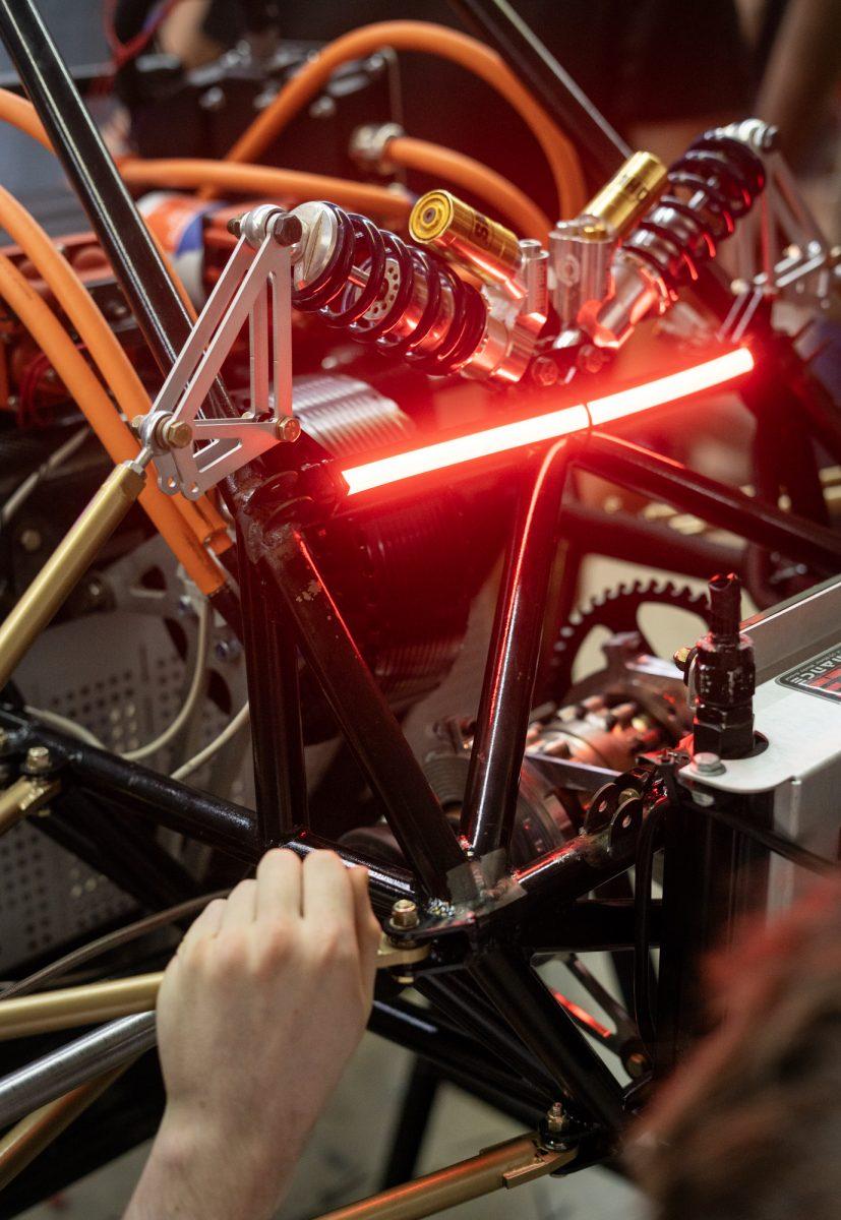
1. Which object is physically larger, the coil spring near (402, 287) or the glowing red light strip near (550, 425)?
the glowing red light strip
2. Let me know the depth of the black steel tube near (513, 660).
approximately 1.25 m
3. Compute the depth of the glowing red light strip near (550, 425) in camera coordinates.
approximately 1.31 m
